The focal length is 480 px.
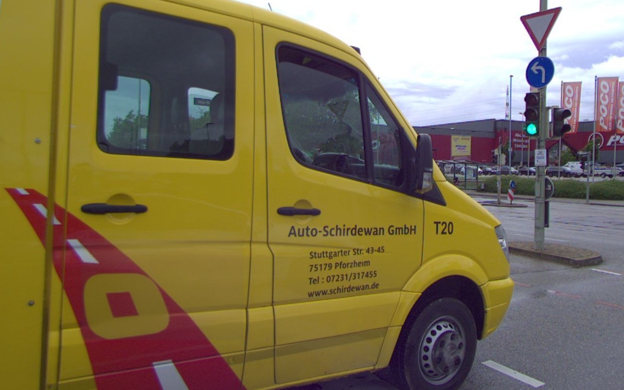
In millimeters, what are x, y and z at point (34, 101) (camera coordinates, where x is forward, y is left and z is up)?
(1995, 1100, 358)

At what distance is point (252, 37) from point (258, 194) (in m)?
0.77

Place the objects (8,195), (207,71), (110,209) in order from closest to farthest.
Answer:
(8,195), (110,209), (207,71)

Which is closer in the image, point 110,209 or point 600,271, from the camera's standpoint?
point 110,209

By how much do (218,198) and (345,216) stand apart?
0.74 metres

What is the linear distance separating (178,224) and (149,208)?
144 mm

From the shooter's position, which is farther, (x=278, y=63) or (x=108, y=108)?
(x=278, y=63)

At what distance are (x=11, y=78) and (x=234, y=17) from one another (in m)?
1.00

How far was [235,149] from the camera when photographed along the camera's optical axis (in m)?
2.40

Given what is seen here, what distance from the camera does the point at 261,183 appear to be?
7.98ft

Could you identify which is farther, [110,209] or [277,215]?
[277,215]

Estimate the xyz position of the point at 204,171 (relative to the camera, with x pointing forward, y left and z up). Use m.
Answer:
(2.31, 0.50, 0.11)

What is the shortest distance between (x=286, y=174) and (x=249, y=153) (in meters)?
0.23

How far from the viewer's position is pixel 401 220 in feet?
9.60

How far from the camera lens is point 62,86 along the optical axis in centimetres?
201

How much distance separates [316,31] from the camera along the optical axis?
2.60 metres

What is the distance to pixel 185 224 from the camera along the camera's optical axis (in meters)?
2.26

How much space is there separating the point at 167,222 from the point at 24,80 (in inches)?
30.5

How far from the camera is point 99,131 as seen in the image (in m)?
2.11

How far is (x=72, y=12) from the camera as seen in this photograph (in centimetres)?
207

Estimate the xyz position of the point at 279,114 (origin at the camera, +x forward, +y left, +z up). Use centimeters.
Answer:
(251, 17, 40)

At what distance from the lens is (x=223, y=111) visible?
235 cm

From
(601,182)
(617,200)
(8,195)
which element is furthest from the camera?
(601,182)
